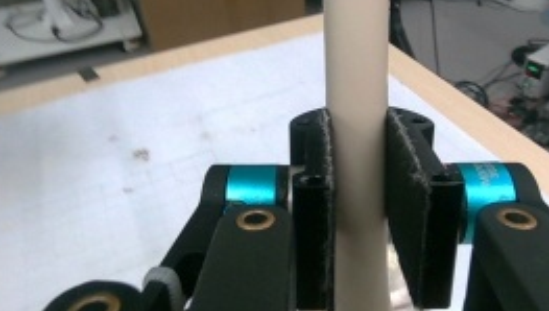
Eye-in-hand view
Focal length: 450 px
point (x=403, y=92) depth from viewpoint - 57.1 centimeters
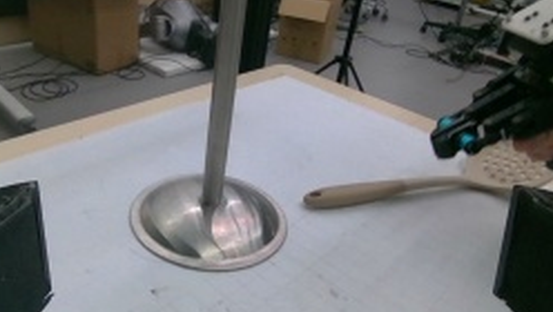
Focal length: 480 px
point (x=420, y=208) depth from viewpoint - 54.6 centimeters
